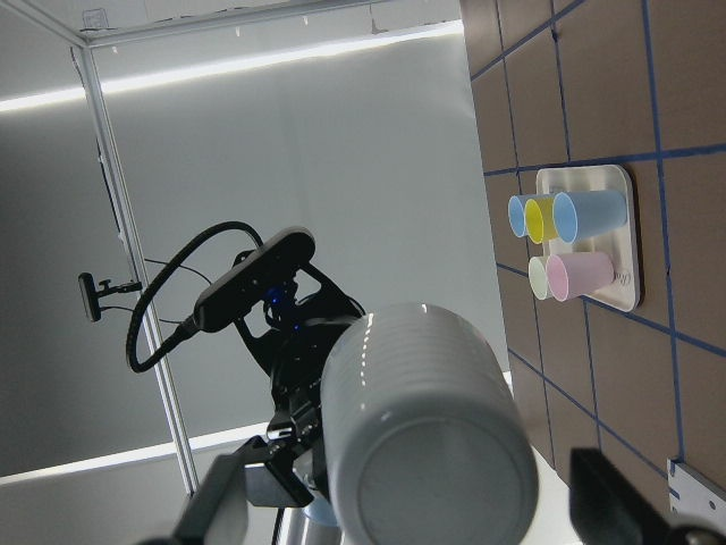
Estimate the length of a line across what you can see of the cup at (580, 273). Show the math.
Actual size: about 6.4 cm
Edge pixels: (576, 253), (584, 293)
Apparent size = sqrt((584 - 576)^2 + (293 - 253)^2) = 41 px
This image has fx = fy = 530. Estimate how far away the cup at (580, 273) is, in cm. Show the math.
Distance = focal length * actual size / apparent size = 530 * 6.4 / 41 = 82.7 cm
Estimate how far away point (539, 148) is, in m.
1.019
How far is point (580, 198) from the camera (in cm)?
75.5
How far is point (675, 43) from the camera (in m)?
0.605
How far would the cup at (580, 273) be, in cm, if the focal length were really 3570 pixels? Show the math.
Distance = focal length * actual size / apparent size = 3570 * 6.4 / 41 = 557.3 cm
